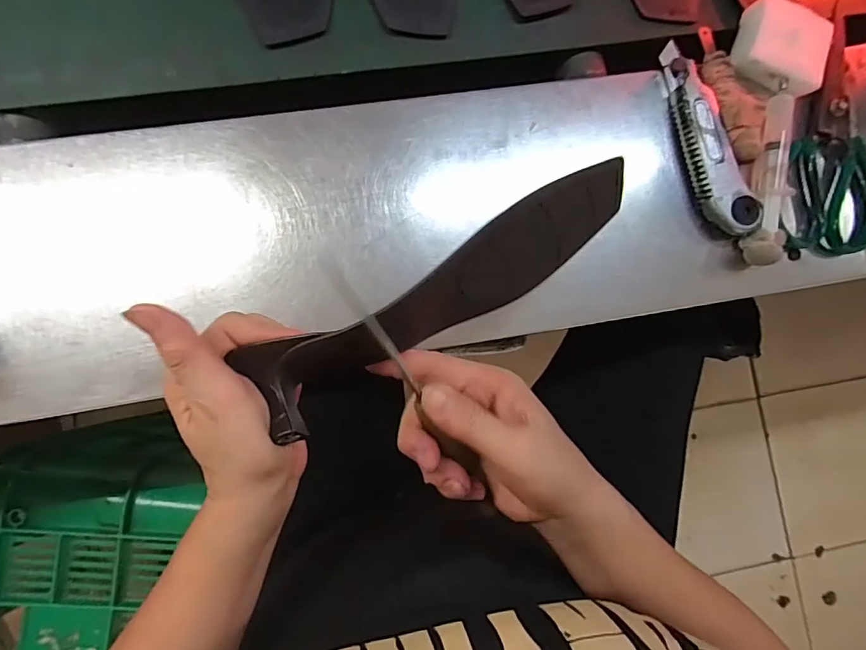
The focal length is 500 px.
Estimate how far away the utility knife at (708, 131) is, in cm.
40.5
